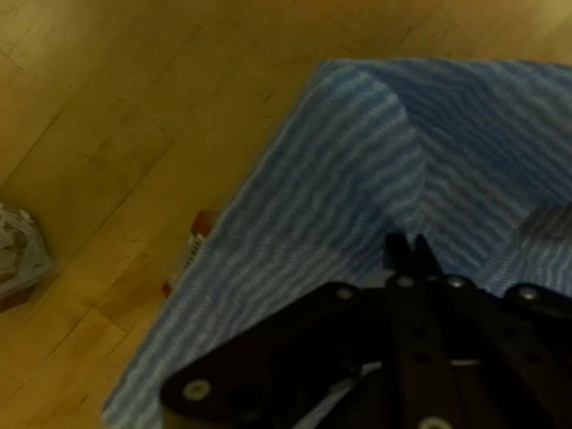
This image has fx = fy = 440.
Q: Which is further off, the towel at (320, 196) or point (86, 332)?
A: point (86, 332)
Q: How far away from the viewer does point (332, 186) sit? In m, please. Just the number.
A: 0.165
Q: Estimate the real-world distance between point (344, 397) and the towel at (320, 196). In m, please. Just the number.
A: 0.090
Q: How far does point (86, 332) sit from point (510, 34)? In m, please. Just the number.
A: 0.268
Q: Has point (344, 397) got more than 0.2 metres of space between it and the camera? (yes/no)
A: No.
Q: Is point (47, 358) nearer the camera than point (323, 400), or is it the reverse?
A: point (323, 400)
